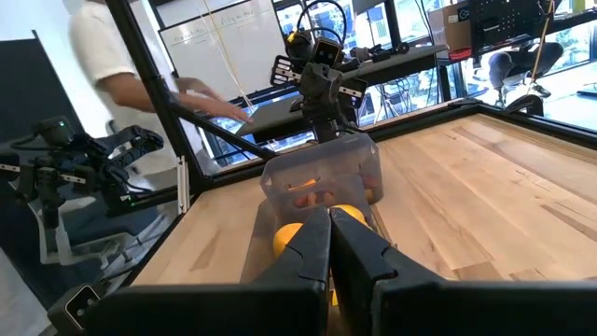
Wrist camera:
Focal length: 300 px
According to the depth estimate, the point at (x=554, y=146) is 0.477 m from the camera.
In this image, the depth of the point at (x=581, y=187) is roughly 0.369 m.
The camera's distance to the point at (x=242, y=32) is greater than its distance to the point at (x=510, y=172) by 2.582 m.
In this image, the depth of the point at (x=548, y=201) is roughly 0.362 m.
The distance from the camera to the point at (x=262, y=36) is 3.050 m.
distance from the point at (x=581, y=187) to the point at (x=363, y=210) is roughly 0.266 m
